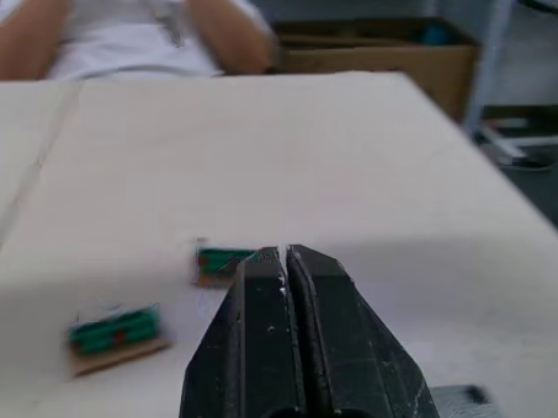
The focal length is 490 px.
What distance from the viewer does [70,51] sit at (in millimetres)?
792

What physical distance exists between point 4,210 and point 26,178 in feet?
0.147

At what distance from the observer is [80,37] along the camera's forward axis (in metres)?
0.805

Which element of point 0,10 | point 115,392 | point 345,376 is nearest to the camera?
point 345,376

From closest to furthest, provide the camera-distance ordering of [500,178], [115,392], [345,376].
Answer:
[345,376], [115,392], [500,178]

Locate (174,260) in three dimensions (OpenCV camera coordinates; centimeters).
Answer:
(-6.6, 3.2, 30.1)

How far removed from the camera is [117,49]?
2.602ft

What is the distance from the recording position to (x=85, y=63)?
2.531ft

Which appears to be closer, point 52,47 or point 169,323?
point 169,323

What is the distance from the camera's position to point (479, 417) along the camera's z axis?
0.545 feet

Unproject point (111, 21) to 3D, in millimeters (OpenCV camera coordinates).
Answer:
(-291, -327, 828)

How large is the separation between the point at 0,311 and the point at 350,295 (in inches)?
9.91

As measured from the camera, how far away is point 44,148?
0.419 meters

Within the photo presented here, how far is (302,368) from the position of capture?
0.216ft

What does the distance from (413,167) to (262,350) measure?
382 millimetres

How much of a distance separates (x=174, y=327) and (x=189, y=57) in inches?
25.93

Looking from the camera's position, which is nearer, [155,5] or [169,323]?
[169,323]

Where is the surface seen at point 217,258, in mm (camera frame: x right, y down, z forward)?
(-36, 29, 282)

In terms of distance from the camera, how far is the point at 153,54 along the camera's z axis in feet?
2.619

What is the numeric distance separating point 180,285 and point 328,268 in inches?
8.46

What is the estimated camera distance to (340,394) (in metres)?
0.060

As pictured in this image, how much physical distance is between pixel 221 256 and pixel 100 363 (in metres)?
0.089

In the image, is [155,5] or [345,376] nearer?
[345,376]
